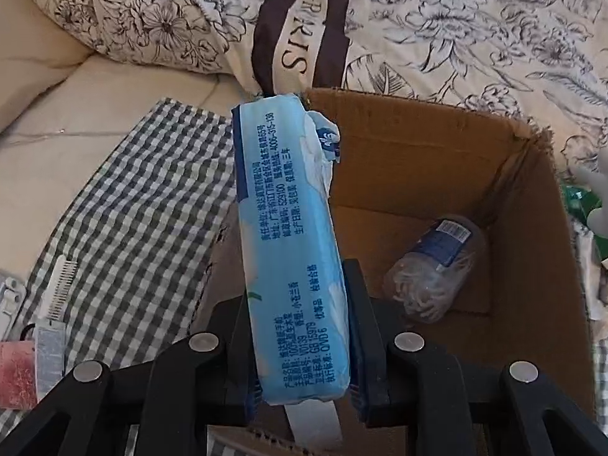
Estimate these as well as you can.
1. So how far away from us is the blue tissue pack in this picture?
I'd estimate 8.9 cm.
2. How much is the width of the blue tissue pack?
About 2.0 cm, judging by the image.
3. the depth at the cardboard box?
Approximately 34.8 cm.
